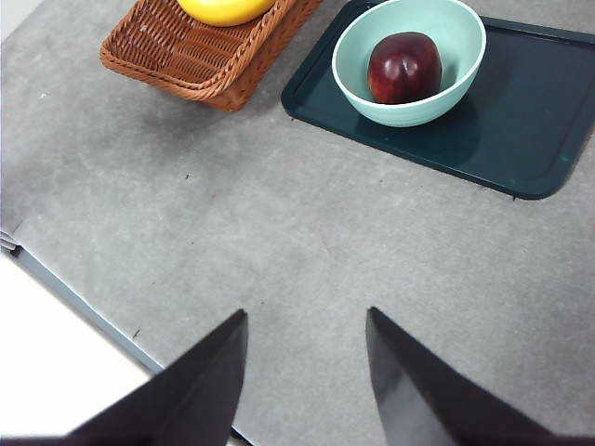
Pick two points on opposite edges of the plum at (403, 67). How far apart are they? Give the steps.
True size: about 5.8 cm
Opposite edges: (367, 74), (440, 61)
Size in pixels = sqrt((440 - 367)^2 + (74 - 61)^2) = 74 px
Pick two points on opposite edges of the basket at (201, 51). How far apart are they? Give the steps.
True size: about 19.0 cm
Opposite edges: (99, 55), (277, 55)
Size in pixels = 277 - 99 = 178 px
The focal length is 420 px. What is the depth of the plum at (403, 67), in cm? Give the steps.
Depth = focal length * true size / size in pixels = 420 * 5.8 / 74 = 32.9 cm
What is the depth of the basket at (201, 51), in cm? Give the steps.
Depth = focal length * true size / size in pixels = 420 * 19.0 / 178 = 44.8 cm
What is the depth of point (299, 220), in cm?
36.7
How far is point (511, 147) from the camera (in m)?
0.334
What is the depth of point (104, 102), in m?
0.523
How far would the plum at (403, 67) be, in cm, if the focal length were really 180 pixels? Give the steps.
Depth = focal length * true size / size in pixels = 180 * 5.8 / 74 = 14.1 cm
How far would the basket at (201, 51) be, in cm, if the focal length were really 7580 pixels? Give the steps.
Depth = focal length * true size / size in pixels = 7580 * 19.0 / 178 = 809.1 cm
